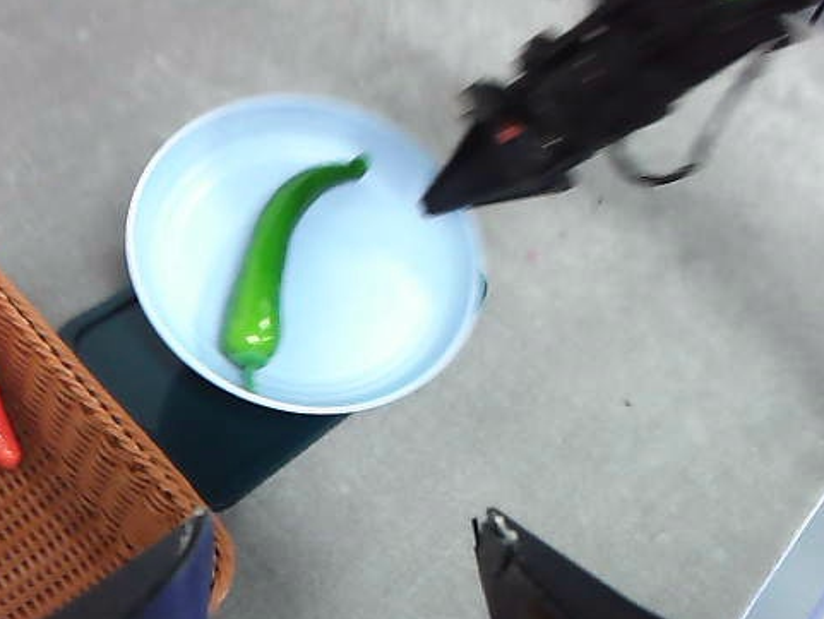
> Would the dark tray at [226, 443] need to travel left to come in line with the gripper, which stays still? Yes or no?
no
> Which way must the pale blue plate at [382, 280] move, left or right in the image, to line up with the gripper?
left
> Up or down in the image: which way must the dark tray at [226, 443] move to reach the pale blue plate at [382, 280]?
up
